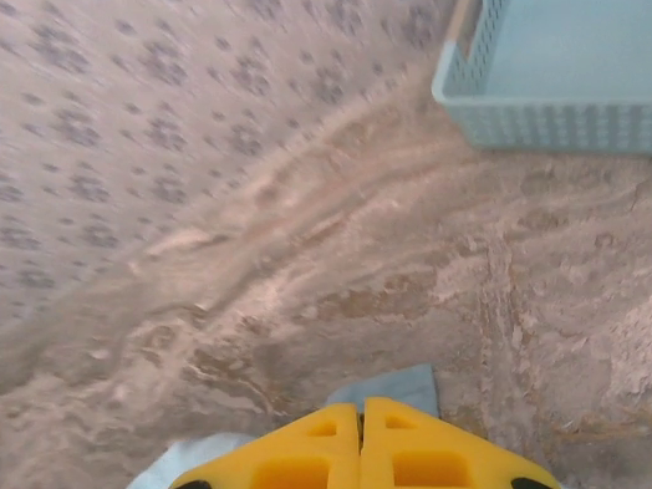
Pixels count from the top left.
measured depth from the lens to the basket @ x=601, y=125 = 35.5 cm
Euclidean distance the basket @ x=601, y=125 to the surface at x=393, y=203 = 19.6 cm
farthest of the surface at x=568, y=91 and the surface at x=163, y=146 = the surface at x=163, y=146
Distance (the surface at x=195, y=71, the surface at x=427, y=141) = 24.2 cm
